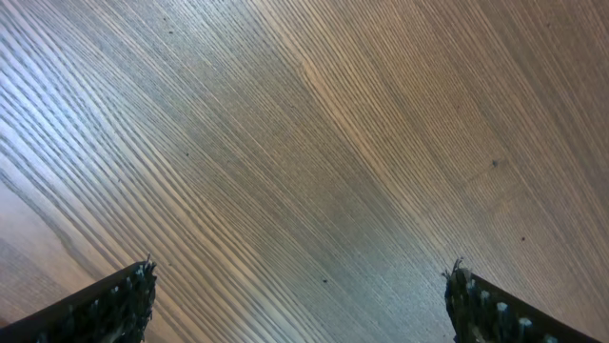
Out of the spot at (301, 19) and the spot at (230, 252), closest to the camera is the spot at (301, 19).
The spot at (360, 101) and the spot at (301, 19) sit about 7.4cm from each other.
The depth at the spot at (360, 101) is 24.1cm.
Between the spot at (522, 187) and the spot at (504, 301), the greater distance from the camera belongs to the spot at (522, 187).
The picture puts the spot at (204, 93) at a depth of 23.1cm.
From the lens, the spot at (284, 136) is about 24.4cm away.
